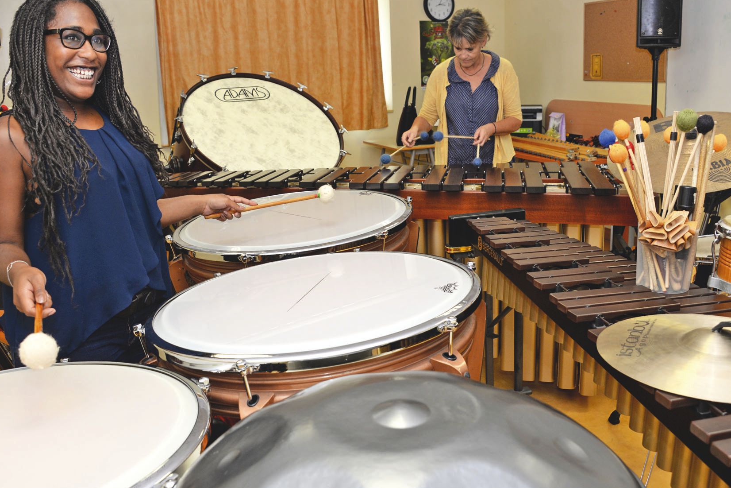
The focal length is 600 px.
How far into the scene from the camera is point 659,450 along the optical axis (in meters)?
1.14

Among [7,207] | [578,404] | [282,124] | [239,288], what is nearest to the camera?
[7,207]

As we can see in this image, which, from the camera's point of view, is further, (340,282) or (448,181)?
(448,181)

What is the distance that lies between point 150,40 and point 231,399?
5.44 m

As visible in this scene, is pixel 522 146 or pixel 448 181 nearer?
pixel 448 181

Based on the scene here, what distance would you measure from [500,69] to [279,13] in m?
3.22

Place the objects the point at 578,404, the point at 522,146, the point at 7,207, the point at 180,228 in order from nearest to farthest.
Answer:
1. the point at 7,207
2. the point at 180,228
3. the point at 578,404
4. the point at 522,146

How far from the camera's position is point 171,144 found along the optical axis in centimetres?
367

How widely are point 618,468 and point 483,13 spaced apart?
6812 mm

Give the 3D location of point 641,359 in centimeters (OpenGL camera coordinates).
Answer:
(50, -21, -108)

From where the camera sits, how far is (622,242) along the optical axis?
3451 mm

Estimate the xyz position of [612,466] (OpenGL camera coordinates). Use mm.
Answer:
(258, -232, -628)

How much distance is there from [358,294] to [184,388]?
50cm

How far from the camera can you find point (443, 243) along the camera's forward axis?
2558mm

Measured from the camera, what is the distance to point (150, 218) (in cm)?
161

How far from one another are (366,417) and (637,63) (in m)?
5.04

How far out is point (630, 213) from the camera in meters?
2.35

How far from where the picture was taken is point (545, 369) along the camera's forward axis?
2.58 metres

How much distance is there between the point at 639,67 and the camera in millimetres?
4821

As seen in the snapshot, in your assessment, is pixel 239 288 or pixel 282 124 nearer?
pixel 239 288

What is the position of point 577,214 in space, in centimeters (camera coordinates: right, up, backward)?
(84, 12, -237)

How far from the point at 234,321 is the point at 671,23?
3.87 m

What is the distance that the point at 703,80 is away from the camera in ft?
13.5
